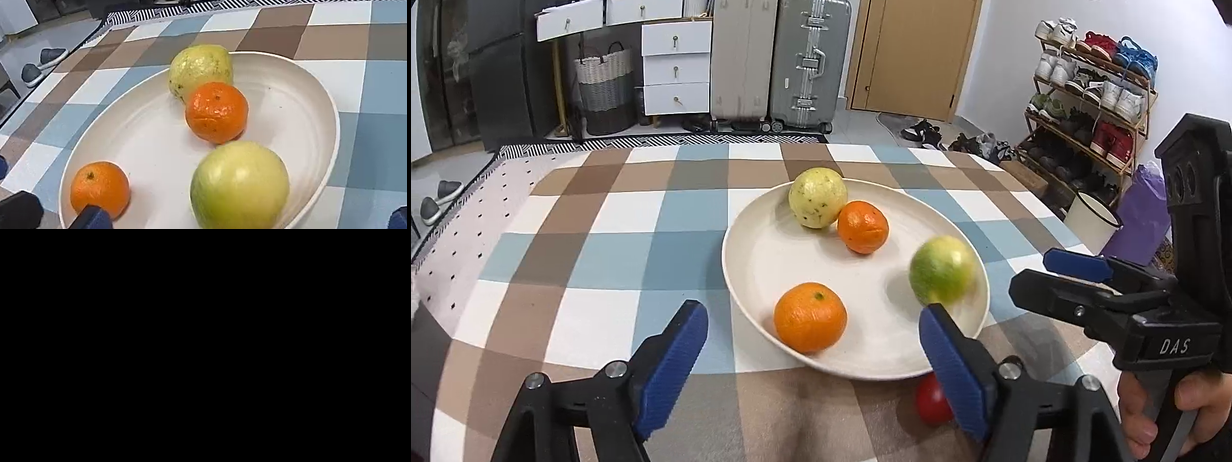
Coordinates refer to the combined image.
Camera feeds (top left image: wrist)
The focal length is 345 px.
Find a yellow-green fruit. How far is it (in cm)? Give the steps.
Position in the image: (200, 70)
Edge pixels: (168, 84), (229, 56)
Span in the image = √((229 - 168)² + (84 - 56)²) = 67 px
Physical span ≈ 5.6 cm
Distance from the camera = focal length · physical span / span in the image = 345 · 5.6 / 67 = 28.8 cm
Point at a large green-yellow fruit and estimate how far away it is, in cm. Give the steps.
Position in the image: (238, 191)
Edge pixels: (190, 191), (290, 191)
Span in the image = 290 - 190 = 100 px
Physical span ≈ 5.5 cm
Distance from the camera = focal length · physical span / span in the image = 345 · 5.5 / 100 = 19.0 cm
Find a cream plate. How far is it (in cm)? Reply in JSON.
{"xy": [143, 131], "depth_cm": 30.2}
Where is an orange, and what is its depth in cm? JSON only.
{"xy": [99, 189], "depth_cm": 21.4}
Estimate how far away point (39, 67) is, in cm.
191.9
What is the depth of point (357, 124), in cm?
24.4
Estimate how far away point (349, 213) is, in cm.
19.4
